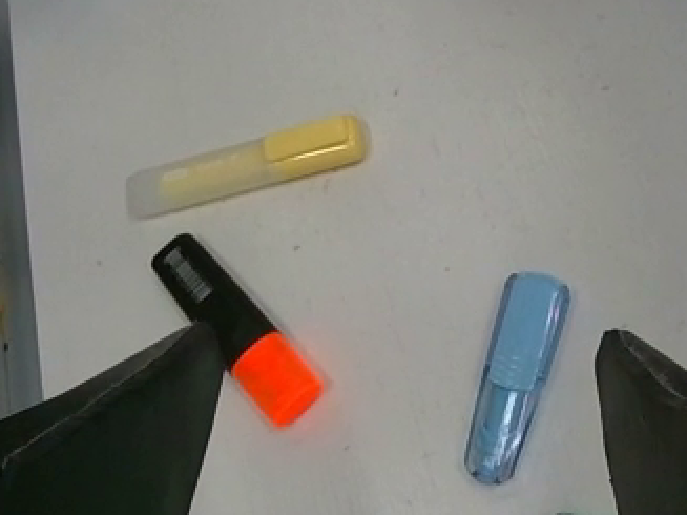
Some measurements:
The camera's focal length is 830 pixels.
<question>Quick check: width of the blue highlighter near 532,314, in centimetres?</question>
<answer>2.4 cm</answer>
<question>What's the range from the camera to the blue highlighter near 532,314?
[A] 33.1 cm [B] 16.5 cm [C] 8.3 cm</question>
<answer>[A] 33.1 cm</answer>
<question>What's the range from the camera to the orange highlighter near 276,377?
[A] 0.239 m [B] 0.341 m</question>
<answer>[B] 0.341 m</answer>
